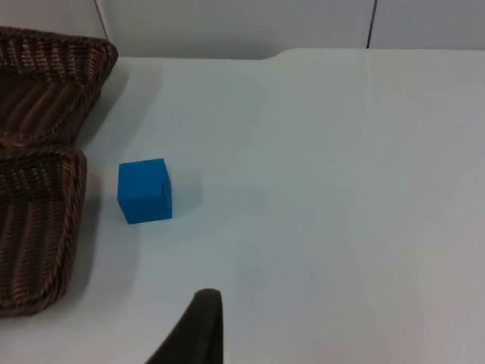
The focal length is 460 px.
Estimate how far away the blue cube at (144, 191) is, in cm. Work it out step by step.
Real size ≈ 6.9 cm
Edge pixels: (140, 160), (148, 221)
Size in pixels = sqrt((148 - 140)^2 + (221 - 160)^2) = 62 px
Distance = focal length * real size / size in pixels = 460 * 6.9 / 62 = 51.2 cm
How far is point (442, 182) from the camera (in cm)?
53.4
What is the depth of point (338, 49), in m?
0.695
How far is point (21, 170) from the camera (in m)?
0.522
